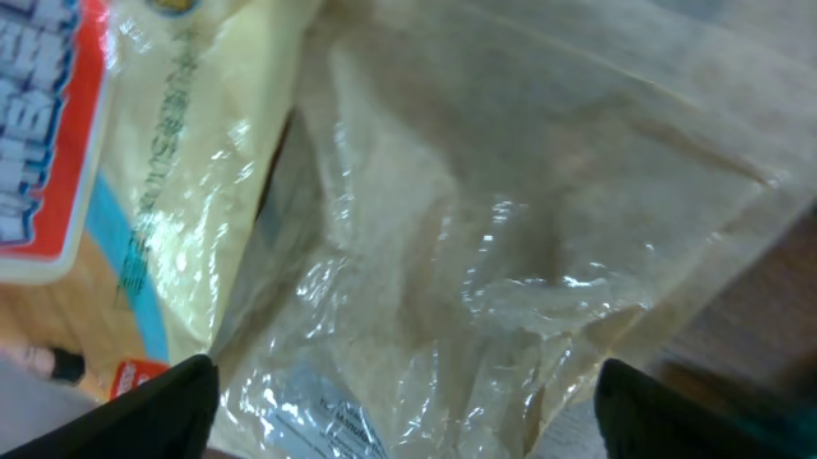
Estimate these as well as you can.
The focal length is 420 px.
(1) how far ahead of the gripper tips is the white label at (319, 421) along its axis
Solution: Roughly 3.2 cm
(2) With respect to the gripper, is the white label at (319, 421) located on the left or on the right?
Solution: Left
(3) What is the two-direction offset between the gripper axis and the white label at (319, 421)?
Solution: Left: 3.0 cm / down: 5.1 cm
